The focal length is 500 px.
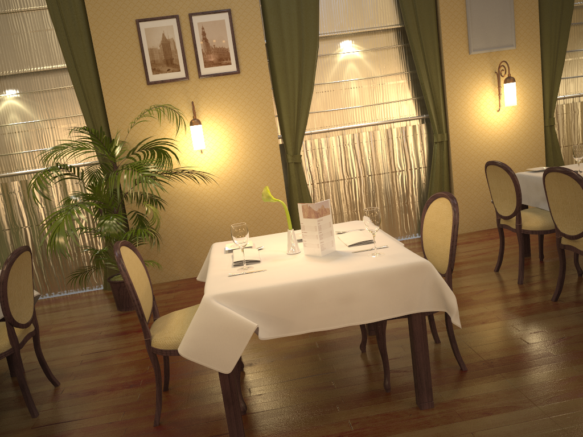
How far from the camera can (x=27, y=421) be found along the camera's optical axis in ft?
9.31

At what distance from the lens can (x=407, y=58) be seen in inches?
216

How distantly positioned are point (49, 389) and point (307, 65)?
12.2ft

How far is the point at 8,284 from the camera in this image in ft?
9.08

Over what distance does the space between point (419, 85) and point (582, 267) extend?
101 inches

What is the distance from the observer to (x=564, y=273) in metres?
3.41

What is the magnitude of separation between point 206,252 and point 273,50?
86.3 inches

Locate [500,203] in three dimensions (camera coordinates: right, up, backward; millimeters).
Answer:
(1661, 120, -4008)

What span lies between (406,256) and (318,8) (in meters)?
3.62

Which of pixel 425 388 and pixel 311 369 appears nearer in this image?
pixel 425 388

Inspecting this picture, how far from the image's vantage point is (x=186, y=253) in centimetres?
530

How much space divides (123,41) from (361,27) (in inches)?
94.6

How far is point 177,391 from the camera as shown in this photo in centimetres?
294

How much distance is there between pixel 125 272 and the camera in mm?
2461

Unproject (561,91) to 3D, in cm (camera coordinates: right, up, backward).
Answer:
(307, 145, -575)

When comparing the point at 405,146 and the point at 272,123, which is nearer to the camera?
the point at 272,123

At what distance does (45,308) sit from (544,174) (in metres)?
4.56

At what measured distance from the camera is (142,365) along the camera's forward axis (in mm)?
3368

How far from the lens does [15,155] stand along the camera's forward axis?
5.16m

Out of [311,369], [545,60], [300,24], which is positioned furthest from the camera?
[545,60]

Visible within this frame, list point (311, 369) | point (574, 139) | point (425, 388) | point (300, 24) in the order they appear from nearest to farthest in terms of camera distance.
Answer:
point (425, 388) < point (311, 369) < point (300, 24) < point (574, 139)

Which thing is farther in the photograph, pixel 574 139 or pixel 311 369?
pixel 574 139

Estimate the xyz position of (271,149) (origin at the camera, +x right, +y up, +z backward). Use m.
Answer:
(-0.20, 0.72, -5.23)
